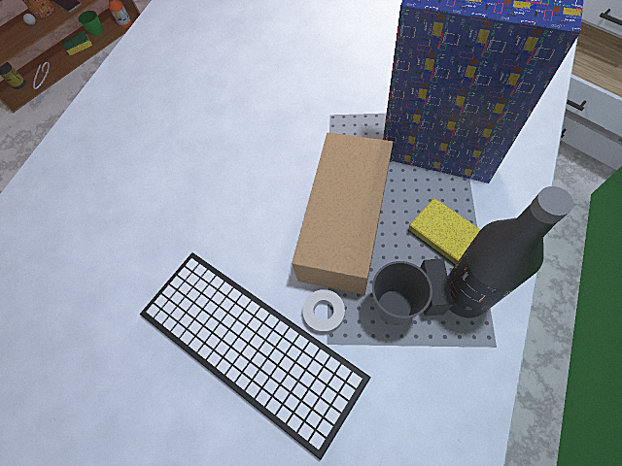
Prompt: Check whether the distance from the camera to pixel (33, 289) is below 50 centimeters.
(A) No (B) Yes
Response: A

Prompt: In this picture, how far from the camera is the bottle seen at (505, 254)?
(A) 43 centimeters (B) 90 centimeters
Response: A

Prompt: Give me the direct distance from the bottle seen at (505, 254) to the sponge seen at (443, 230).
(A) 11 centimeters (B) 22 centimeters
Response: B

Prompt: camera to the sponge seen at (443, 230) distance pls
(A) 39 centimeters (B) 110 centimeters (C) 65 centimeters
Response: C

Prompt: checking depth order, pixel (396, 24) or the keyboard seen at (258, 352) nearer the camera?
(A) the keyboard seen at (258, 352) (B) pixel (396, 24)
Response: A

